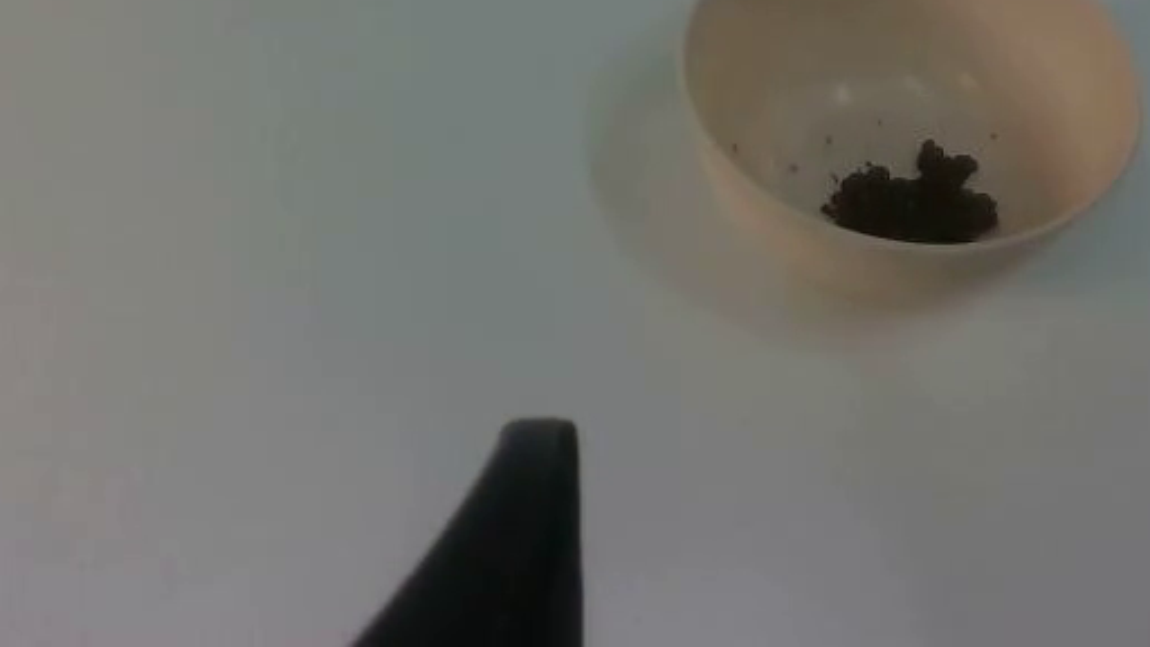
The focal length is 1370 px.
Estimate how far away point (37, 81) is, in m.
0.51
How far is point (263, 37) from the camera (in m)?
0.53
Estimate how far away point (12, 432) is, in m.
0.42
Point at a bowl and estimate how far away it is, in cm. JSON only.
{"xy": [856, 39], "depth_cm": 50.8}
